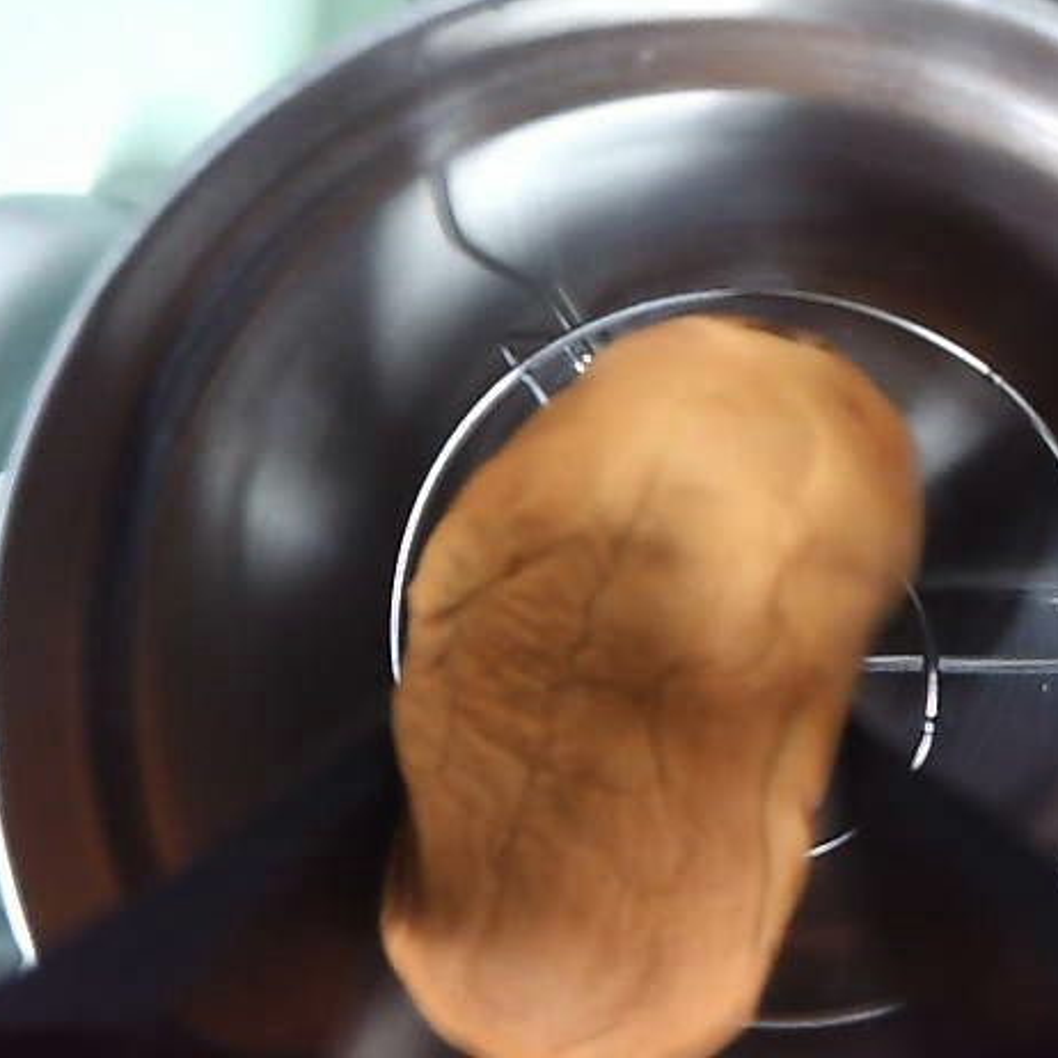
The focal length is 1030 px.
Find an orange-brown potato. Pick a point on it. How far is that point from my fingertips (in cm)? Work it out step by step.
Where the fingertips would meet: at (622, 752), depth ≈ 12.3 cm
Orange-brown potato: at (642, 695), depth ≈ 9.7 cm
Ahead = object depth − fingertip depth = 9.7 − 12.3 = -2.6 cm
Right of the fingertips ≈ 0.2 cm
Down from the fingertips ≈ -1.2 cm
Distance = √(ahead² + right² + down²) = √((-2.6)² + 0.2² + (-1.2)²) = 2.9 cm
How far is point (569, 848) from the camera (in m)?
0.097
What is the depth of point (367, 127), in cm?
12.8
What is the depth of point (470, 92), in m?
0.128
